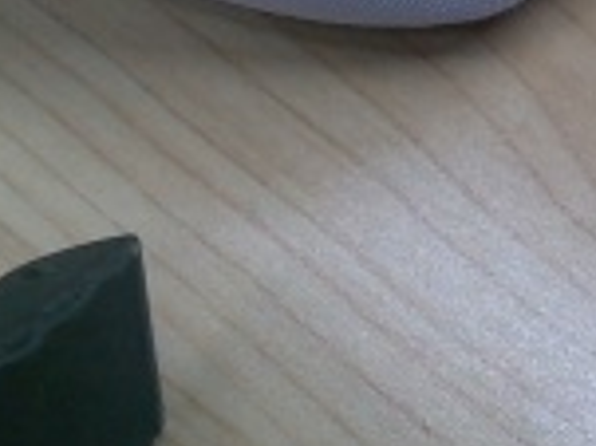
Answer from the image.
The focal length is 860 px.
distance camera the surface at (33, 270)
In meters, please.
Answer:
0.080m.
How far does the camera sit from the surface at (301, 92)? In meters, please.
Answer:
0.119m.
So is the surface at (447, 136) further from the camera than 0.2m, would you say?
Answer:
No.
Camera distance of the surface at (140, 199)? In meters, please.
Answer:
0.117m.
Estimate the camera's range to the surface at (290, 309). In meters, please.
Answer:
0.105m.
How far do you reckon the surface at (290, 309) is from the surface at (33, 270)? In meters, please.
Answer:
0.034m.
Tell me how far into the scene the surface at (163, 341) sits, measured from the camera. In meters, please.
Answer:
0.107m.
